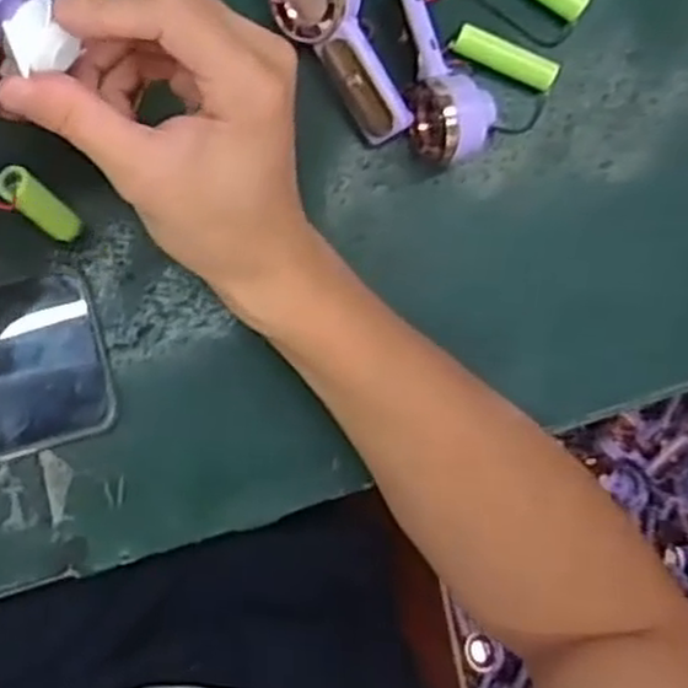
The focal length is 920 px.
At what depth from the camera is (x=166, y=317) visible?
0.432 m

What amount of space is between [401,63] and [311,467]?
19.4 centimetres

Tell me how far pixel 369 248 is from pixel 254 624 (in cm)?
24.1

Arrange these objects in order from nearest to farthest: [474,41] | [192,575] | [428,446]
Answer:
[428,446] < [474,41] < [192,575]

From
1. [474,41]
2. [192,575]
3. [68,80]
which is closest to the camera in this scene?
[68,80]

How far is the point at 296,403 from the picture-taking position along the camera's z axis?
44.2 cm

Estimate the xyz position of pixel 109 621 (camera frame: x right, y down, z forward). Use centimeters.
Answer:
(-13.7, 16.0, 53.1)

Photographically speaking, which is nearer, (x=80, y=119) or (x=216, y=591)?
(x=80, y=119)

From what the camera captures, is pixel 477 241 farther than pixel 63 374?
Yes

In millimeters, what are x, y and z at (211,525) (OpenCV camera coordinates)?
(-63, 84, 434)

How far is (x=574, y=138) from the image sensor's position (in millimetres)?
455

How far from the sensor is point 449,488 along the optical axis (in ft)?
1.282

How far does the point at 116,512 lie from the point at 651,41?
343 millimetres

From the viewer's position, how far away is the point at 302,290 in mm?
351

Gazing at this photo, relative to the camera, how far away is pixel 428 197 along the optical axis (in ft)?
1.474

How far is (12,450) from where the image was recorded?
1.334 feet

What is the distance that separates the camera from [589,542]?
399mm

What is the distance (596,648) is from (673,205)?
212mm

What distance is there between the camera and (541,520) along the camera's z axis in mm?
392

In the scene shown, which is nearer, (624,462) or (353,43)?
(353,43)

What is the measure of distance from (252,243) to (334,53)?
0.447 ft

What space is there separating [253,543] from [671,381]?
244 mm

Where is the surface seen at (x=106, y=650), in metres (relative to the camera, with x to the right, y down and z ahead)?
(-0.138, 0.176, 0.529)
